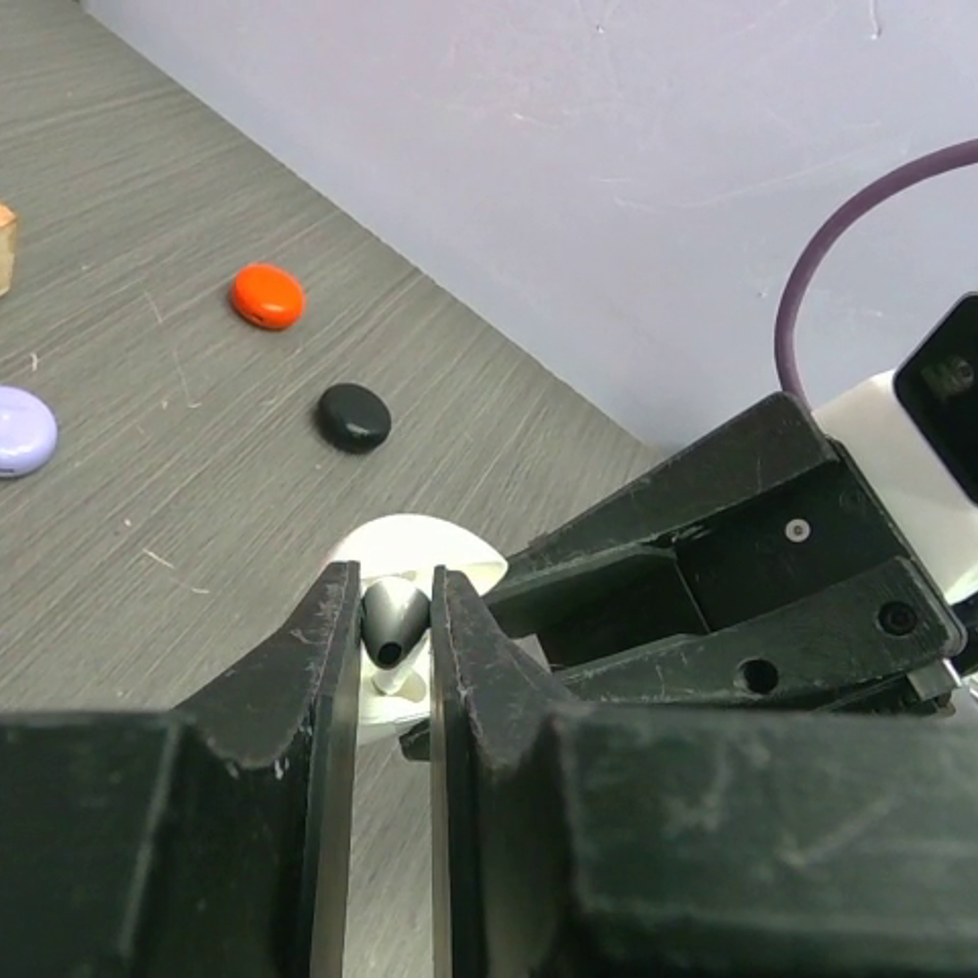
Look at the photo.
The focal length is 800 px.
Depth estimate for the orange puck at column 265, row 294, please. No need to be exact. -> Seen from the camera, the orange puck at column 265, row 294 lies at a depth of 53 centimeters.
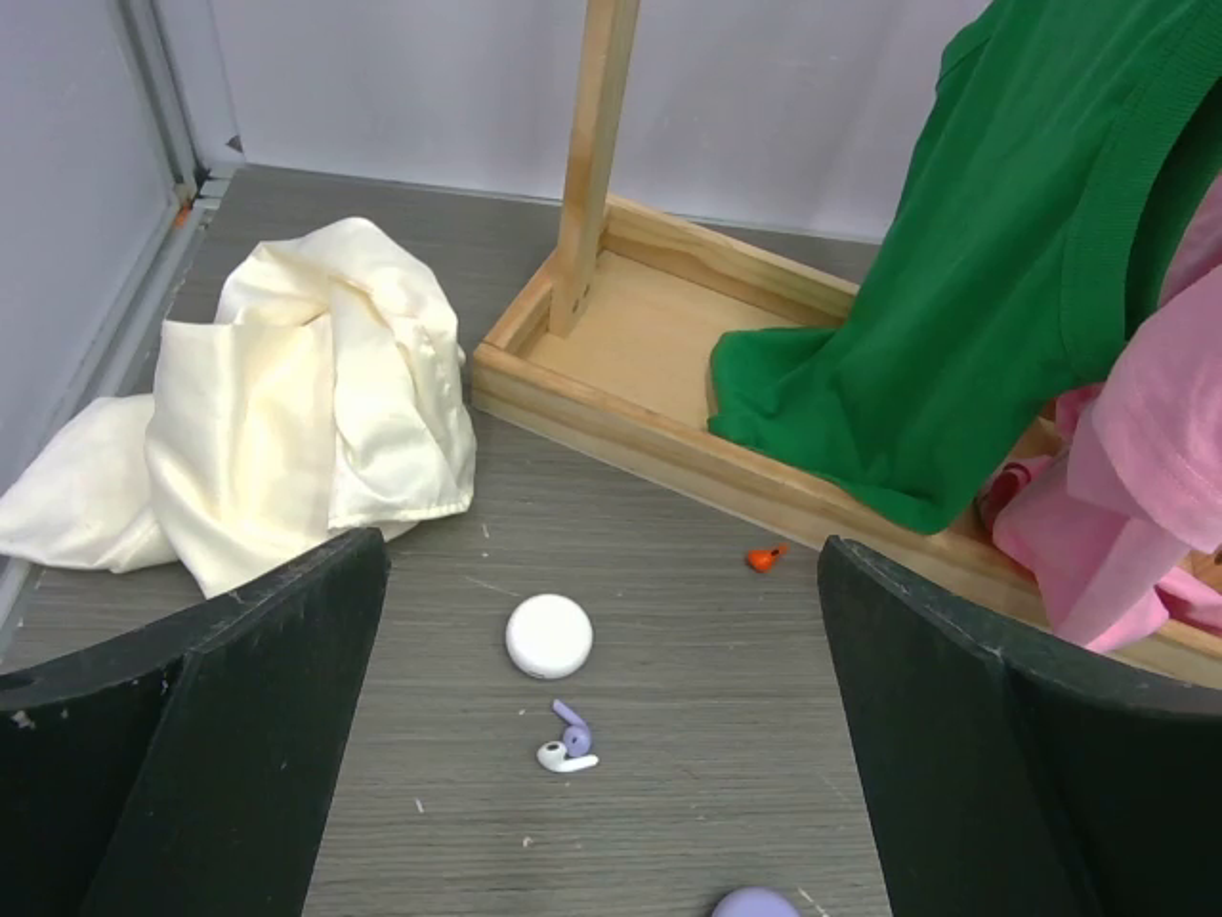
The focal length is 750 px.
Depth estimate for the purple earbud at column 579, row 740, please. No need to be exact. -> Seen from the camera, the purple earbud at column 579, row 740 lies at a depth of 40 centimeters.
